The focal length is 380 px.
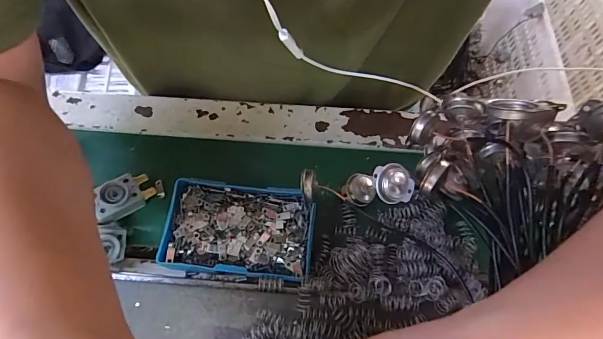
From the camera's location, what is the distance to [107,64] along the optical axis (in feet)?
2.018

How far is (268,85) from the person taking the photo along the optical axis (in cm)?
34.9

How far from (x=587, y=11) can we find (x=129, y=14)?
103.4 cm

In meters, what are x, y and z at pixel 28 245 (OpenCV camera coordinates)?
(-0.097, 0.027, 0.134)

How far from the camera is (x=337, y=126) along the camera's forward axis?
34.6cm

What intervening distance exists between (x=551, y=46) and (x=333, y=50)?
2.584 ft

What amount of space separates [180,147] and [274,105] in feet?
0.316

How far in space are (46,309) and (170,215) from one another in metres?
0.184

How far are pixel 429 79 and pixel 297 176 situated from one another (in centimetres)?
15.0

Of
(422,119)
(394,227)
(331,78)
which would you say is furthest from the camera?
(331,78)

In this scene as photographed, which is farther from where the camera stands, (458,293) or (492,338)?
(458,293)

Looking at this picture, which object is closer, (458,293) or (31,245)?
(31,245)

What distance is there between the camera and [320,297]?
0.266 m

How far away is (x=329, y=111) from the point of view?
351mm

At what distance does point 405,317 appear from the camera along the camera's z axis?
25.6 centimetres

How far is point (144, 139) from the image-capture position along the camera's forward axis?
346mm

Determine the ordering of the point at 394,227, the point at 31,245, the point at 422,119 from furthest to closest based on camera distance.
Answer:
the point at 394,227
the point at 422,119
the point at 31,245

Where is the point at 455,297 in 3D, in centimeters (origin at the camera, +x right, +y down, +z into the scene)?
(11.0, 9.1, 26.9)

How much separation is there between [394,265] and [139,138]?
0.812 ft

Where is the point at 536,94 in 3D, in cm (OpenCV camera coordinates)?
(54.7, -17.4, 88.1)

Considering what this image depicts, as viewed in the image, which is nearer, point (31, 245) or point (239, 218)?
point (31, 245)

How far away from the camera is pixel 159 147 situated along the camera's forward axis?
1.145 feet

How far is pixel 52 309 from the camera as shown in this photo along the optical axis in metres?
0.117
